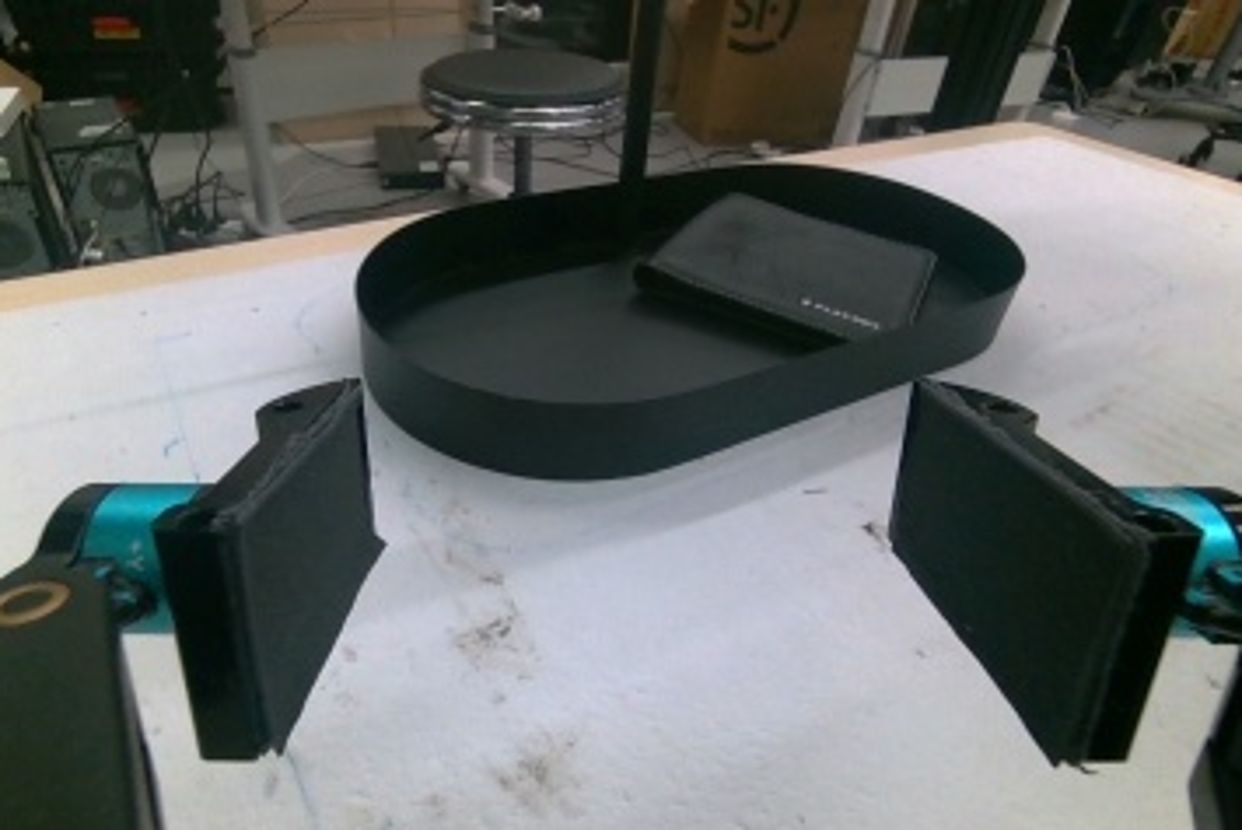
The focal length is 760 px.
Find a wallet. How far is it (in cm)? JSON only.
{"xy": [760, 264], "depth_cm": 33.6}
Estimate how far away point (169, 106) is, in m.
2.188
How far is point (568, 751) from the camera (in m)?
0.169
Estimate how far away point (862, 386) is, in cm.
28.2
